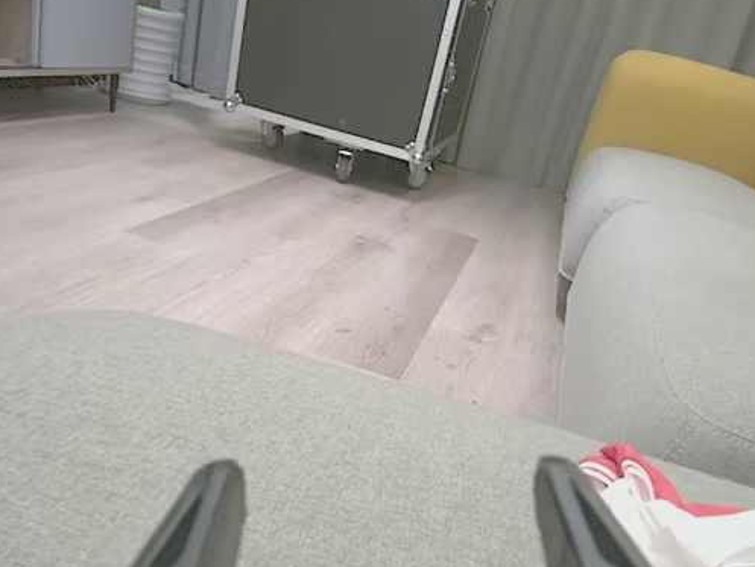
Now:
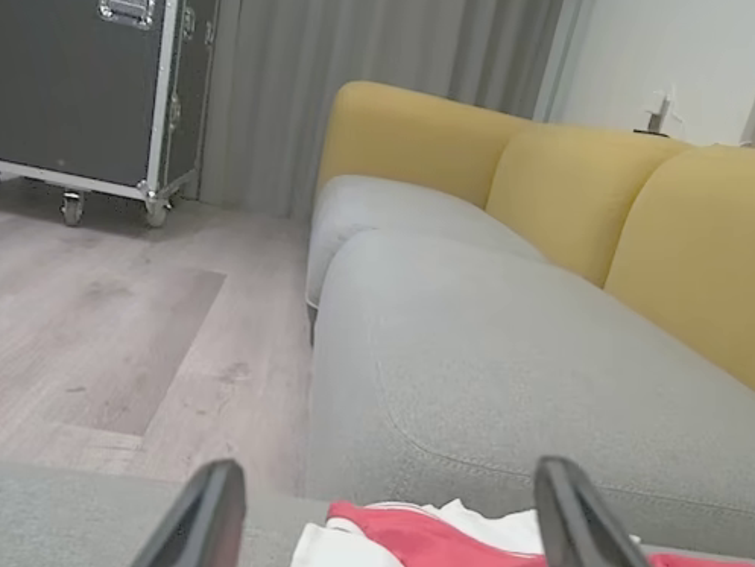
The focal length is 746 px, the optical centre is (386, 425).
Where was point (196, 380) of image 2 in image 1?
[448, 335]
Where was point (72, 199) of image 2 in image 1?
[345, 157]
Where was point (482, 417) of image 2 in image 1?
out of view
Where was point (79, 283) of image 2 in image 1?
[347, 234]
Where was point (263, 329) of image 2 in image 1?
[512, 294]
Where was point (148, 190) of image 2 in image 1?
[414, 152]
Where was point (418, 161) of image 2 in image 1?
[691, 137]
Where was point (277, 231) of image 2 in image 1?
[530, 200]
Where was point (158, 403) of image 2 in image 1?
[414, 352]
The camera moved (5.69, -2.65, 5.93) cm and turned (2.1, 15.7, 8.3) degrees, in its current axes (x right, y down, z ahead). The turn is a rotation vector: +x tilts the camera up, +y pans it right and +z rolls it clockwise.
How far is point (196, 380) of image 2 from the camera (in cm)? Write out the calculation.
Same point in image 1: (448, 335)
Lens distortion: small
Without the rotation = (448, 335) rotated by (-2.1, -15.7, -8.3) degrees = (231, 368)
Disparity in x = 231 - 196 = 35 px
Pixels from centre = 231 - 386 = -155 px
Depth = (focal length * move right - pixels from centre * move ahead) / disparity = (746 * 5.69 - (-155) * 5.93) / 35 = (4244.74 - (-919.15)) / 35 = 5163.89 / 35 = 147.5 cm
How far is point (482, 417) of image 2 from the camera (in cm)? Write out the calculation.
Same point in image 1: out of view, so can't triangulate
Depth ≈ 65.8 cm
